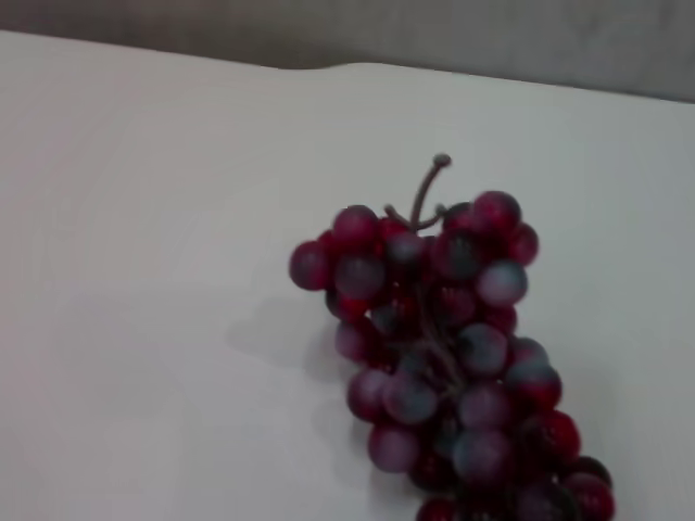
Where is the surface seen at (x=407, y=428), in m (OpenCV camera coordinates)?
(0.018, 0.056, 0.220)

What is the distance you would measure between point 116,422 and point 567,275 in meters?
0.21

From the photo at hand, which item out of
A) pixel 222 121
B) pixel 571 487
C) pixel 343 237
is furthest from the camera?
pixel 222 121

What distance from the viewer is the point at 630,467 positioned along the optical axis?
0.25m

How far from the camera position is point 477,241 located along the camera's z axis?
0.23 metres

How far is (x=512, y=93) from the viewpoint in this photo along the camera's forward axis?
0.44m

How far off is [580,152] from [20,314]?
311mm

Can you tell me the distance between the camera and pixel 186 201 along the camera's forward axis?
346 mm

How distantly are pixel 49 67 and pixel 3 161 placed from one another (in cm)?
10.2

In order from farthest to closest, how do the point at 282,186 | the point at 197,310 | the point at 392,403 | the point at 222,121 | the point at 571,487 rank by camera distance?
the point at 222,121 → the point at 282,186 → the point at 197,310 → the point at 392,403 → the point at 571,487

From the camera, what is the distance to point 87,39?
501 millimetres

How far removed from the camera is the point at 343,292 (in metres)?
0.23

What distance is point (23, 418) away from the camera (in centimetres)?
25.2

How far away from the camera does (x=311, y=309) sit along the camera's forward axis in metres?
0.30

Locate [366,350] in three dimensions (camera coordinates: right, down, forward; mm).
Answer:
(4, 33, 249)

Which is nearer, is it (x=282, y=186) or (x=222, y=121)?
(x=282, y=186)

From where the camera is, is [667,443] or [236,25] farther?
[236,25]

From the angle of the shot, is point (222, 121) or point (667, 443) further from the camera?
point (222, 121)

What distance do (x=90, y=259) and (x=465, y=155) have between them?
21.3 cm

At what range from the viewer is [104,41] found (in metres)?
0.50

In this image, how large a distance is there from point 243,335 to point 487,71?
268mm

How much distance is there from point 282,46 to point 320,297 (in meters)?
0.24

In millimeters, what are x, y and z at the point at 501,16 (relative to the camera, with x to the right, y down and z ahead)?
(92, -154, 416)
